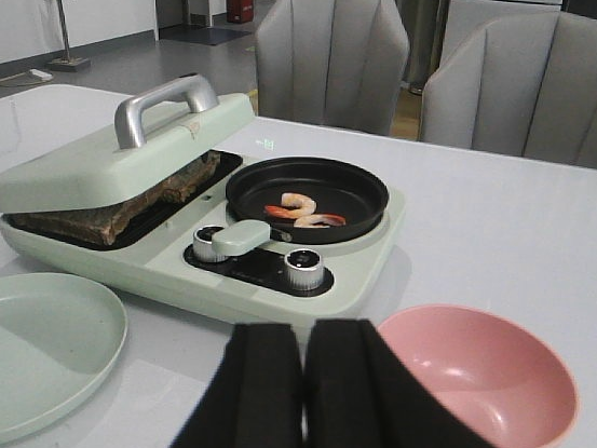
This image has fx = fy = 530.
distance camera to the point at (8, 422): 14.2 inches
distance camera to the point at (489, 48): 47.9 inches
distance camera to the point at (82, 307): 18.5 inches
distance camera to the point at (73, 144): 21.3 inches
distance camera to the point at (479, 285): 21.2 inches
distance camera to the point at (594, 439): 15.0 inches
